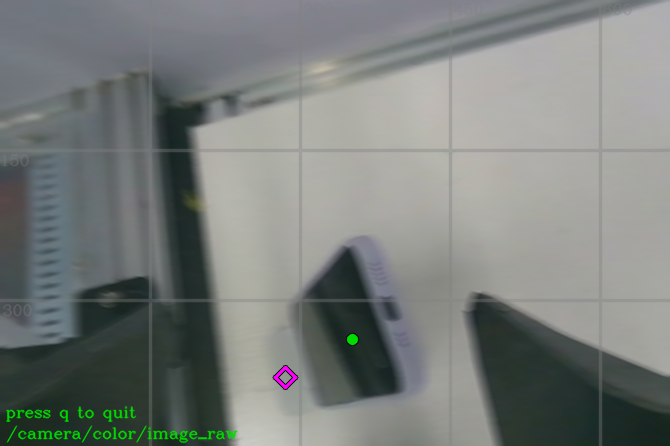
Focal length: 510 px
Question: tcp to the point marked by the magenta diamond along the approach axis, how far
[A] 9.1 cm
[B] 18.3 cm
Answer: A

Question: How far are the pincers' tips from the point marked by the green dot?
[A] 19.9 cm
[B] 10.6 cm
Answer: B

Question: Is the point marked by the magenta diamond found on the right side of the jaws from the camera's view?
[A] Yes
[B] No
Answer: B

